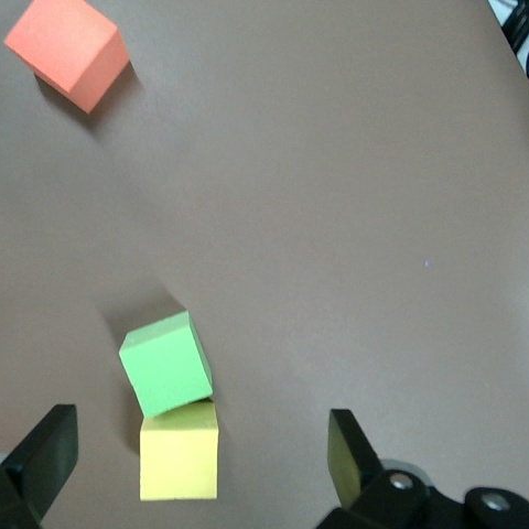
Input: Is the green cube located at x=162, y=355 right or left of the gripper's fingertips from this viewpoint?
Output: left
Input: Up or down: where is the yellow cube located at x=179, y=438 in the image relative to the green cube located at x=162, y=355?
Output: down
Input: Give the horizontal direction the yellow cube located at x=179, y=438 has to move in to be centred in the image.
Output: right
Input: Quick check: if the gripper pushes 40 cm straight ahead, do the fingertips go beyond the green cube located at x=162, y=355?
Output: Yes.
